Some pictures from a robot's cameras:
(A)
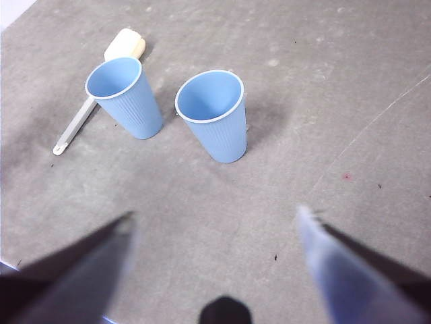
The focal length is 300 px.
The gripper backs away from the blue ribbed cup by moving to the right.
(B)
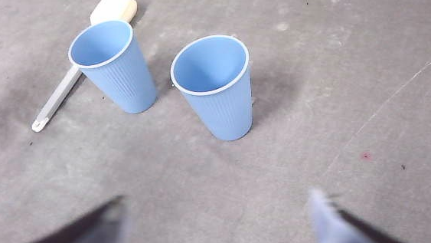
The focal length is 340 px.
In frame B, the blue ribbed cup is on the left.
